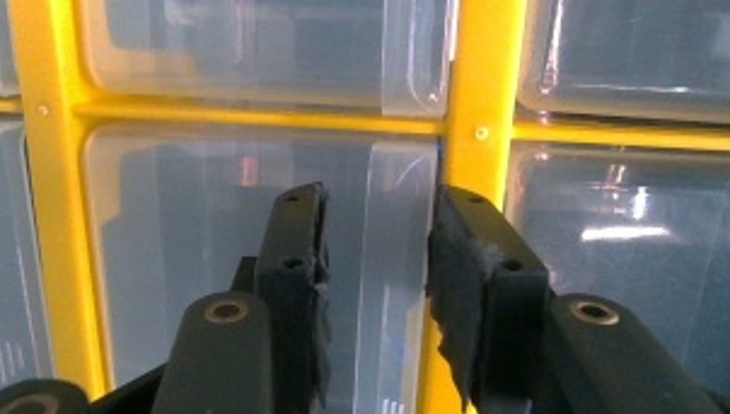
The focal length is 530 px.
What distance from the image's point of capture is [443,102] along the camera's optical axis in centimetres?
8.8

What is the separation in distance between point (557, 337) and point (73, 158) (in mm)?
92

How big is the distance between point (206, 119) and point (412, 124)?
38 mm

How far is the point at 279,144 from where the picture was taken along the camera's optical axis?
9.5cm

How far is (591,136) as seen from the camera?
0.091 m

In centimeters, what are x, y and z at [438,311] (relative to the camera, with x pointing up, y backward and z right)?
(-1.7, -8.9, 1.2)

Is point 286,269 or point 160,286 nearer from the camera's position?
point 286,269

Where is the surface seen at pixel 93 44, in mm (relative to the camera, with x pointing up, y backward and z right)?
(35, -110, -60)

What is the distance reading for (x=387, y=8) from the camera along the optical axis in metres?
0.084

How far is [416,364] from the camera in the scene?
99 millimetres

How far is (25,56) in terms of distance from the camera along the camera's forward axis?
109 millimetres

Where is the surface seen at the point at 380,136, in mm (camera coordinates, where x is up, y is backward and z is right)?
(12, -90, 2)

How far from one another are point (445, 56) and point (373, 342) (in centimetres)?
5.2

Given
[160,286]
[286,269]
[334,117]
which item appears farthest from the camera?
[160,286]

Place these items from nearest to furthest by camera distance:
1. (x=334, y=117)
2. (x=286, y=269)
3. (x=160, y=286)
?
(x=286, y=269), (x=334, y=117), (x=160, y=286)

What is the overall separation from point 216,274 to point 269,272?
43 mm

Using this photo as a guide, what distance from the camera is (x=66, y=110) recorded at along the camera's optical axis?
0.111m

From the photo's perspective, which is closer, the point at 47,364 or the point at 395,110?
the point at 395,110

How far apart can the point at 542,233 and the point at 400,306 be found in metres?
0.029

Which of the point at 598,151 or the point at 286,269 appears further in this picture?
the point at 598,151

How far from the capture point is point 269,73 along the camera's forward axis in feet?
0.302

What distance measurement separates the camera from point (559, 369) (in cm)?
6.4
